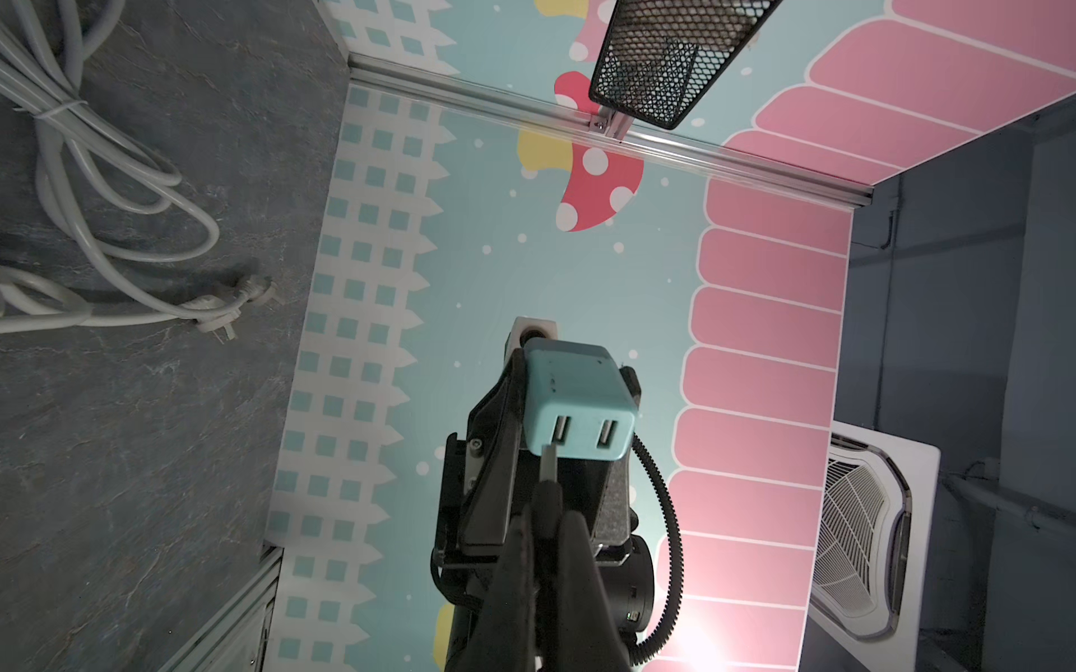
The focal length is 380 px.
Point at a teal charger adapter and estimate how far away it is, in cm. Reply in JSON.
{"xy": [580, 411], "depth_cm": 14.1}
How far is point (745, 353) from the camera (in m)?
0.692
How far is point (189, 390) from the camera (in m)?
0.359
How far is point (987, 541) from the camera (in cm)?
149.0
